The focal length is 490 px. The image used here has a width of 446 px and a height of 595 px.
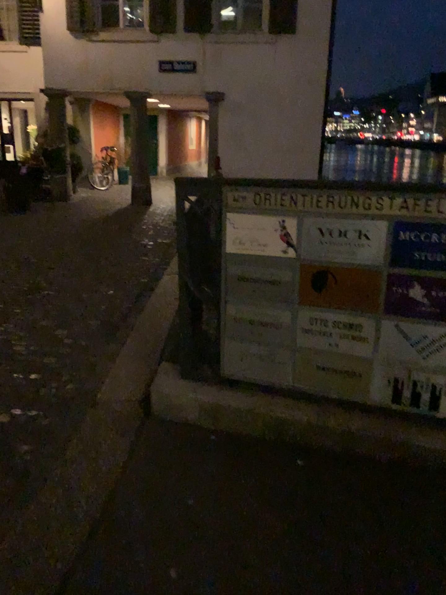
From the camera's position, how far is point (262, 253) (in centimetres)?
216

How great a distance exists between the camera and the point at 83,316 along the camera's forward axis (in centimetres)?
416

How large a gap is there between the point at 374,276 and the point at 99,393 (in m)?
1.66

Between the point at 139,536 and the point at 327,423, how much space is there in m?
0.92

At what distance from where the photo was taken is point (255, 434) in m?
2.27

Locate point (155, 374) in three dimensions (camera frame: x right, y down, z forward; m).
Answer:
(-0.36, 0.45, 2.69)

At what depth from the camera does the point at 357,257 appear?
200cm

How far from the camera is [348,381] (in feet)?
7.09

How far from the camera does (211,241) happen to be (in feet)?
9.72

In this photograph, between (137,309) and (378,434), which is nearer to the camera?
(378,434)

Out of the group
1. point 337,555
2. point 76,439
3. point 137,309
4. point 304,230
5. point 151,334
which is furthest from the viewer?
point 137,309

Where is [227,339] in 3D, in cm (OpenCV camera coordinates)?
(3, 23, 233)

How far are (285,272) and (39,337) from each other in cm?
226

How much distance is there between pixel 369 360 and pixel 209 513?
897 mm

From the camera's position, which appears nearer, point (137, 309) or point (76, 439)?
point (76, 439)

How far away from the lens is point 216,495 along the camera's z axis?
194 centimetres

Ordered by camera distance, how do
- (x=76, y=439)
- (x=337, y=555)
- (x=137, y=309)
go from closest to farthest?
(x=337, y=555)
(x=76, y=439)
(x=137, y=309)

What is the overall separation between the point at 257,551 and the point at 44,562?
0.71 meters

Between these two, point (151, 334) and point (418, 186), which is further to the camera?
point (151, 334)

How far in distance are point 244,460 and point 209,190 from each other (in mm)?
1204

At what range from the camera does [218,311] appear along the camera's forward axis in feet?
7.86

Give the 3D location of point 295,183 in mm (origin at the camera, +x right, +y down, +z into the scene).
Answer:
(301, -442, 2033)

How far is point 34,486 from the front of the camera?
2098 millimetres
